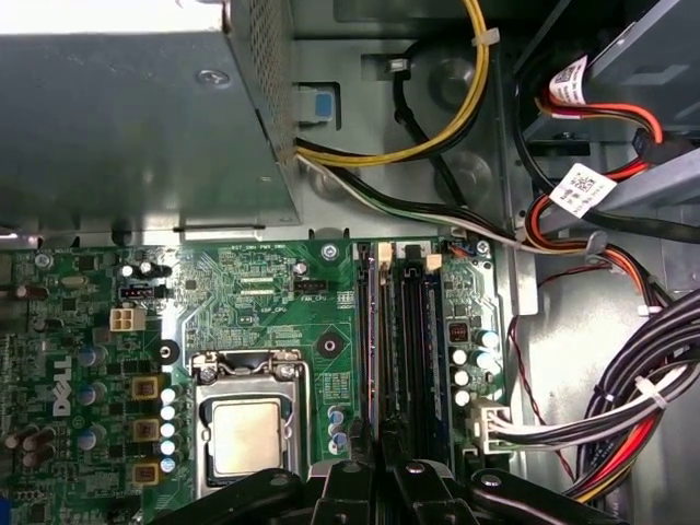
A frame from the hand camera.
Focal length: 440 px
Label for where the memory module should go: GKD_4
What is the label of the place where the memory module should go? GKD_4
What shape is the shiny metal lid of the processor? It is roughly square with rounded corners.
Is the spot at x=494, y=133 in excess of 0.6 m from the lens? no
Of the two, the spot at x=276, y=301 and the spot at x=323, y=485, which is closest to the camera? the spot at x=323, y=485
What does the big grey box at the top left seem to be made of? It seems to be made of metal.
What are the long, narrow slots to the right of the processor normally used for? Holding memory modules
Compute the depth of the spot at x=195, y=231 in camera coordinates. ~0.207 m
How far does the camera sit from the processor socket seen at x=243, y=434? ~0.190 m
